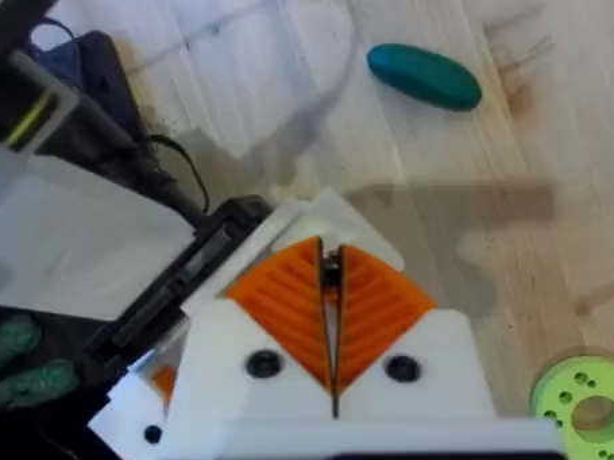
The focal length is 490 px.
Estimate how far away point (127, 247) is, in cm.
19.9
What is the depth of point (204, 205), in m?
0.422
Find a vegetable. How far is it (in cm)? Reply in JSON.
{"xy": [424, 76], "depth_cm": 36.4}
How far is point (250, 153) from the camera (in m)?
0.413
